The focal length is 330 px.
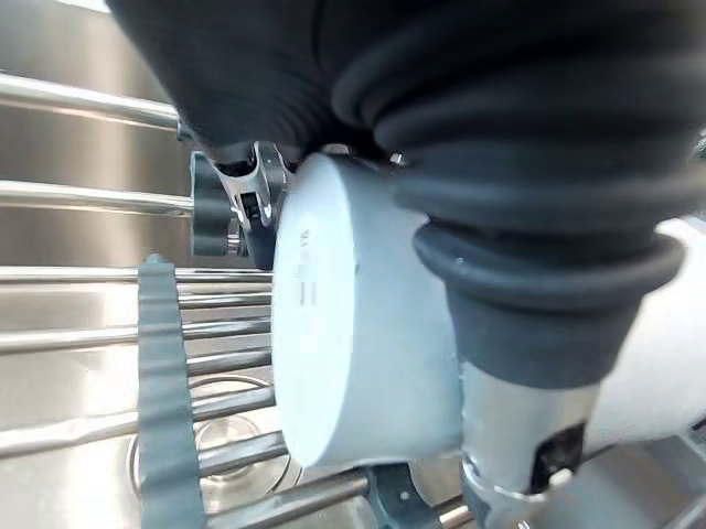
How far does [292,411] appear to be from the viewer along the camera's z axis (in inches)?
3.85

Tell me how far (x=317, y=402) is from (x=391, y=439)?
0.020 metres

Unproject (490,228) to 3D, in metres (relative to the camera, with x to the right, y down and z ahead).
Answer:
(0.021, -0.007, 0.054)

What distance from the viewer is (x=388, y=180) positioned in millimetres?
76

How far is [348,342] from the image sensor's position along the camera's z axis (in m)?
0.071

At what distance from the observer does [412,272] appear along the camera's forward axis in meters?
0.067

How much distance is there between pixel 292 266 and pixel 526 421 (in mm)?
67

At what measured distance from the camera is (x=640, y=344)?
8.2cm

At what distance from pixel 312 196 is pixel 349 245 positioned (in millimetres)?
22

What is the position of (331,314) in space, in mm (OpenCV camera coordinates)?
(-7, 9, 76)

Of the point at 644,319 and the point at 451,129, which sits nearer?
the point at 451,129

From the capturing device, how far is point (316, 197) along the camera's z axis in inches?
3.17

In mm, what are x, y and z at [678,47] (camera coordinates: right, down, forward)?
(45, -32, 46)

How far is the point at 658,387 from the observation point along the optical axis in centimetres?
8.7

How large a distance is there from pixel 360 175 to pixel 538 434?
0.215 ft

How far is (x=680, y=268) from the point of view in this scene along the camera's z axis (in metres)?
0.062

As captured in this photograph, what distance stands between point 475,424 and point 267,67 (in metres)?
0.085

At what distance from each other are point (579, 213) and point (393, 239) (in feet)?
0.103

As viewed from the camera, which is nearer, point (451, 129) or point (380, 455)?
point (451, 129)

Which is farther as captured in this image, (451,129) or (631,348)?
(631,348)

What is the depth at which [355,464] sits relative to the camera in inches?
3.47
